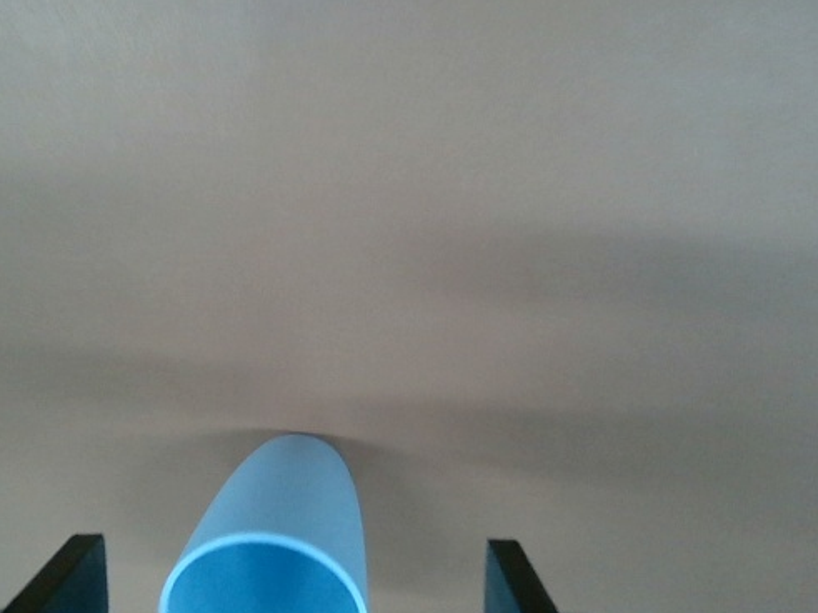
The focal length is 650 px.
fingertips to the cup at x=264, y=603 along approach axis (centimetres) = 12
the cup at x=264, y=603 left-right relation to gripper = left
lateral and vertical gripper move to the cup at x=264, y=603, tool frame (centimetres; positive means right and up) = (-2, -8)
